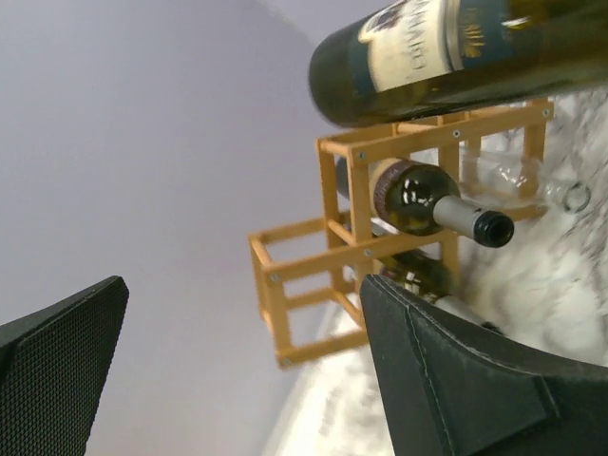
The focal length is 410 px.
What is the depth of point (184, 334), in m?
0.636
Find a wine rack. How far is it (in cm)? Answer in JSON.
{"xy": [384, 142], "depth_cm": 41.3}
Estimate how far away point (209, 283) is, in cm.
66.3
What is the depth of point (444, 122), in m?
0.432
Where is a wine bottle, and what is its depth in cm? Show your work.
Location: (417, 201)
Edge pixels: (437, 232), (446, 174)
Size in the image = sqrt((446 - 437)^2 + (232 - 174)^2) = 59 px
Real size: about 5.6 cm
Depth = focal length * real size / size in the image = 410 * 5.6 / 59 = 38.9 cm
